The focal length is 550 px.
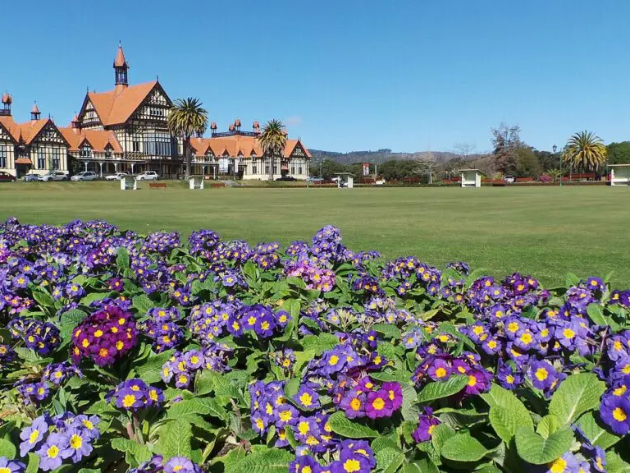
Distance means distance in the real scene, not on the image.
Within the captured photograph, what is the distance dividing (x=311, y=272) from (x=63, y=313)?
1718mm

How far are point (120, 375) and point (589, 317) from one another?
2.32m

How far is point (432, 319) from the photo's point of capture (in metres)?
4.09

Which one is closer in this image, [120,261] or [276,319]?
[276,319]

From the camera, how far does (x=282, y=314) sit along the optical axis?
2.75 m

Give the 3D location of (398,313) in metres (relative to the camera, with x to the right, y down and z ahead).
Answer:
(0.48, 0.44, 3.21)

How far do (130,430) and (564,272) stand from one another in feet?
17.1

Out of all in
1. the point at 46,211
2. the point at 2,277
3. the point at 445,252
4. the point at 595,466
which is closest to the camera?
the point at 595,466

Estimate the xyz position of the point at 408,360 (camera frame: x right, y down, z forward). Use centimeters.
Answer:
(40, 53, 240)

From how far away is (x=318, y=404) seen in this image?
1.98 metres

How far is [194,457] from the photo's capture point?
1.89 metres

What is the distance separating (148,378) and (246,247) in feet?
8.38

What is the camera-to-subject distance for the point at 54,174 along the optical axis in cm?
5966

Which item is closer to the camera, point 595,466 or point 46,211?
point 595,466

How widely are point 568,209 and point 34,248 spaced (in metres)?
16.2

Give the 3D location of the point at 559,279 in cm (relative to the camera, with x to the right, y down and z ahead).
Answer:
(240, 43, 558)

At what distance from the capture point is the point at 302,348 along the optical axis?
2827 mm

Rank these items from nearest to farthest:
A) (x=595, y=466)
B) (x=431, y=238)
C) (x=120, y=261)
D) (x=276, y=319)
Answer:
(x=595, y=466), (x=276, y=319), (x=120, y=261), (x=431, y=238)

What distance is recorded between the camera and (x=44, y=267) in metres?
3.81

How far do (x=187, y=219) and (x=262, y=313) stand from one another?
10923mm

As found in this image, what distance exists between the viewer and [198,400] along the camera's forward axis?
7.11 feet

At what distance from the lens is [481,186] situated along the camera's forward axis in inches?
2163

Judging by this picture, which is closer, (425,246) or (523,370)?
(523,370)
